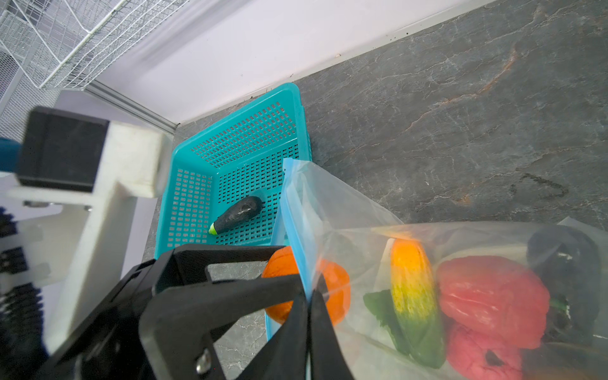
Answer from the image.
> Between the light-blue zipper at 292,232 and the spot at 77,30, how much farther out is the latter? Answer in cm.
36.8
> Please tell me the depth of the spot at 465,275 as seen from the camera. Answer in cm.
19.3
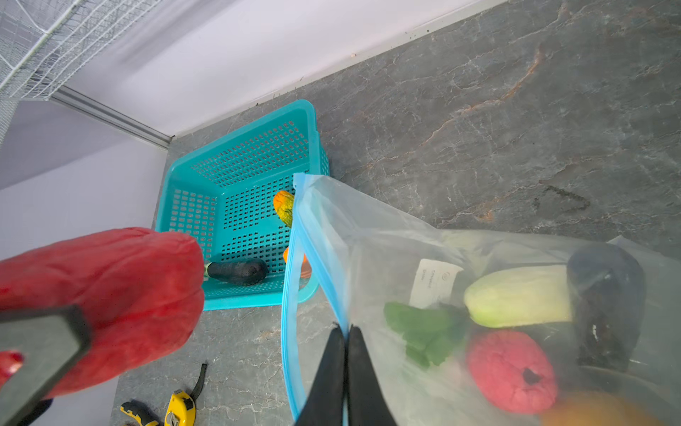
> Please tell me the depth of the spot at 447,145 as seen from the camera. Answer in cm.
34.5
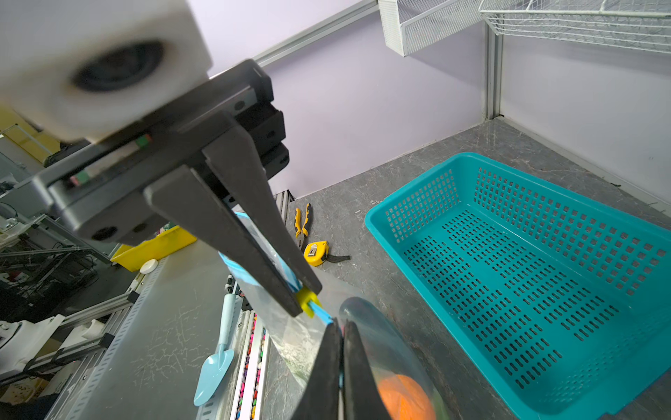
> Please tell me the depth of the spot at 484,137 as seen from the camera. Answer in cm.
67.3
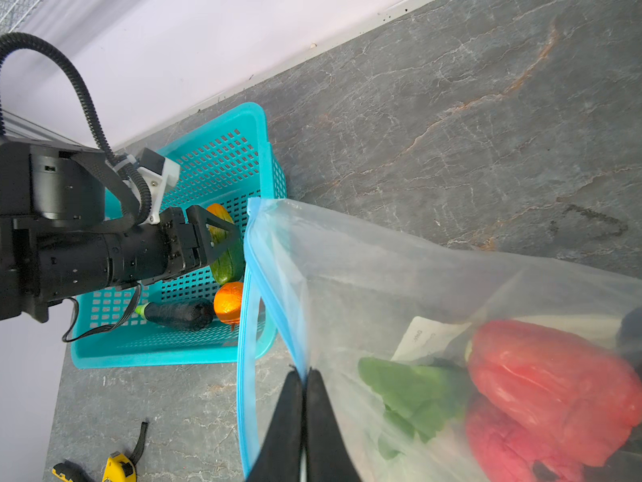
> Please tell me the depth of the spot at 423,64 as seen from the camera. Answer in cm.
34.1
